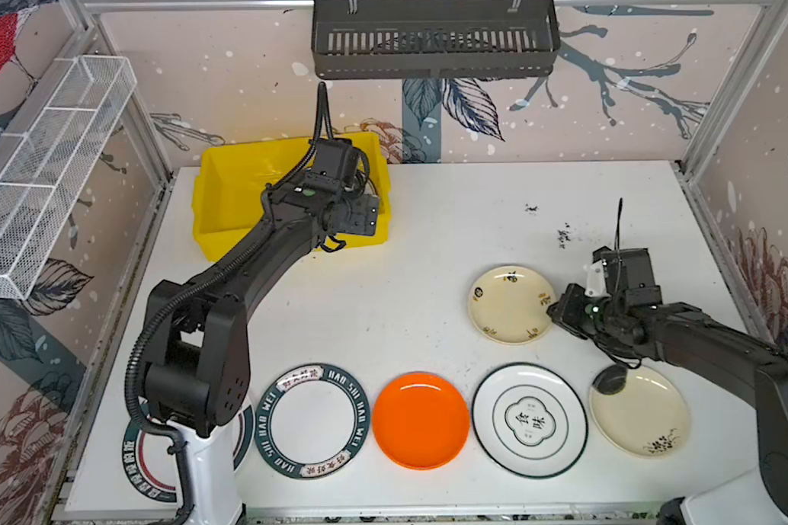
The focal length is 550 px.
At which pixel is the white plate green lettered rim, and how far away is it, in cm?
(311, 421), 87.7 cm
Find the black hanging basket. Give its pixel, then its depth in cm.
(350, 43), 96.8 cm
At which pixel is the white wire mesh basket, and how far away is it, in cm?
(49, 153), 83.8 cm
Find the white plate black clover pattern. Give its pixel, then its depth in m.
(528, 421), 0.873 m
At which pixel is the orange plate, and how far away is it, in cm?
(421, 420), 87.3 cm
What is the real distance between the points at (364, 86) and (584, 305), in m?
0.606
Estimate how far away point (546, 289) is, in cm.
97.4
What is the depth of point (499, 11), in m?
0.970
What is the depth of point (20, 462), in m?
0.817
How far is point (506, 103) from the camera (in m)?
1.185
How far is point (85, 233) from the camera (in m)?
1.009
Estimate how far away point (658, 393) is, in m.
0.902
